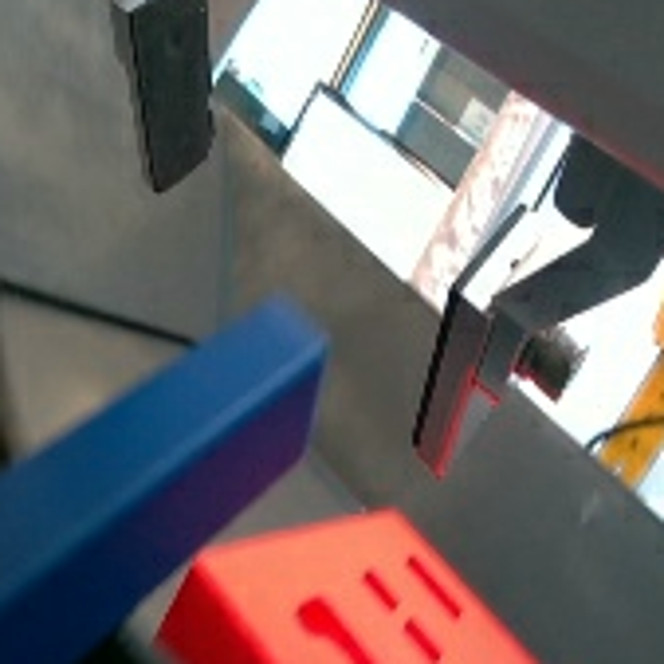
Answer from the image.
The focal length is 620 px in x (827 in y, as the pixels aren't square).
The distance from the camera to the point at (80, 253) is 425 mm.
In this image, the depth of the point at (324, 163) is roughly 2481 mm.
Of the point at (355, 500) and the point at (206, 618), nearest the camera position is the point at (206, 618).
